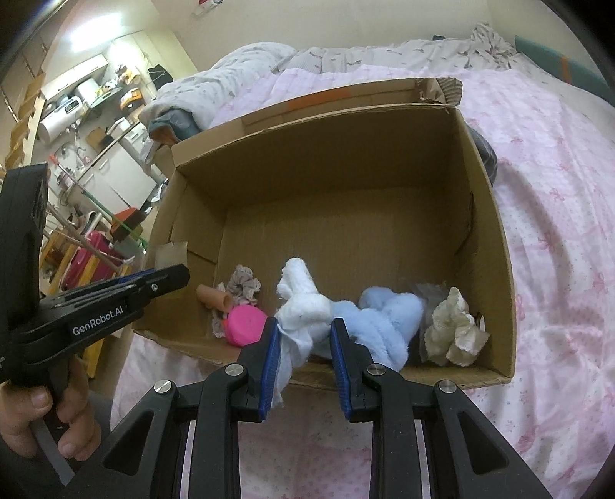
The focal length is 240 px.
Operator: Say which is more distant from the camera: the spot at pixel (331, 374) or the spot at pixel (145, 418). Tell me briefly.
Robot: The spot at pixel (331, 374) is farther.
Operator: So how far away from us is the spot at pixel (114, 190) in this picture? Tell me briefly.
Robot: 176.7 centimeters from the camera.
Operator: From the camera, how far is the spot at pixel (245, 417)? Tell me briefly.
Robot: Its depth is about 6.4 centimeters.
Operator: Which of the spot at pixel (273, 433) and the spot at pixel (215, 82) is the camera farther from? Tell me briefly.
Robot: My answer is the spot at pixel (215, 82).
